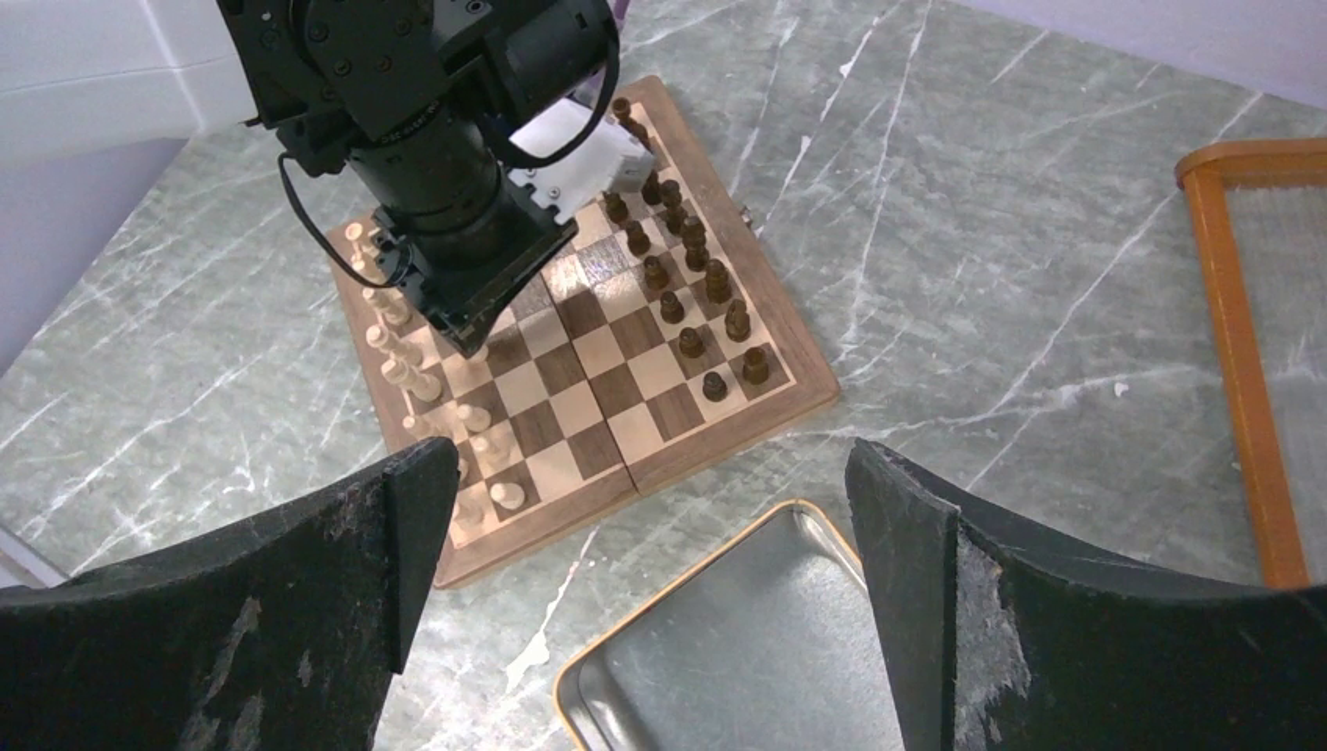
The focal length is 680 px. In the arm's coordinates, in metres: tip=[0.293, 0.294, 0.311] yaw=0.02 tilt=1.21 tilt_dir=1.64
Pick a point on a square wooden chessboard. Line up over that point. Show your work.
Square wooden chessboard: pixel (606, 426)
Spot straight below the gripper: (731, 557)
Offset right in the picture ≈ -0.077 m
Offset up in the picture ≈ 0.082 m
Picture right, in the arm's axes = (cos(yaw), sin(yaw)) = (cos(0.02), sin(0.02)) = (1.000, 0.020)
Picture up, in the arm's axes = (-sin(yaw), cos(yaw)) = (-0.020, 1.000)
Move = offset right × picture right + offset up × picture up = -0.077 × (1.000, 0.020) + 0.082 × (-0.020, 1.000) = (-0.079, 0.080) m
Target = tip + move = (0.293, 0.294) + (-0.079, 0.080) = (0.214, 0.374) m
Length of the move = √((-0.079)² + 0.080²) = 0.112 m
Lined up to begin with (within 0.02 m)? 0.112 ≥ 0.02, so no
